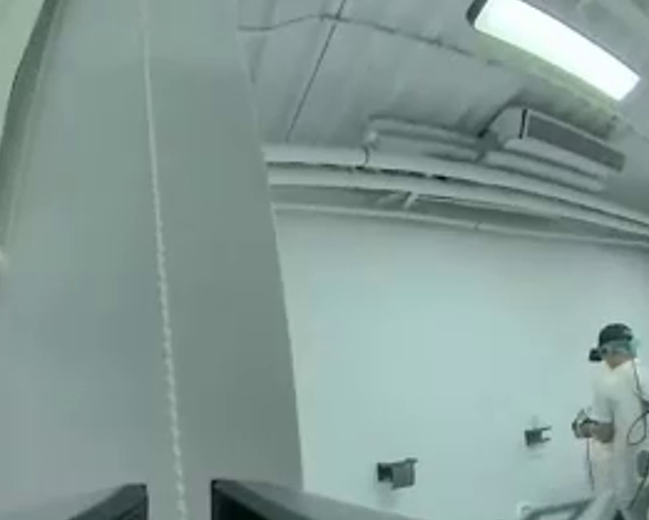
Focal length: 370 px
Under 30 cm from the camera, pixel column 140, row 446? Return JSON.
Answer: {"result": true}
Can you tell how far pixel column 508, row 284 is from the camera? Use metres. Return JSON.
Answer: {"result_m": 2.632}
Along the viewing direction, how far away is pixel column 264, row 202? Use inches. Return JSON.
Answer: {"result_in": 11.6}
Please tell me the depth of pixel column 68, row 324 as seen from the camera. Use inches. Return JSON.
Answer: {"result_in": 7.6}
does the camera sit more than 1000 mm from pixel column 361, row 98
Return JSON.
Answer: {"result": true}
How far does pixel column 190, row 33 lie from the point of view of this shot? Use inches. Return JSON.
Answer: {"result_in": 14.4}
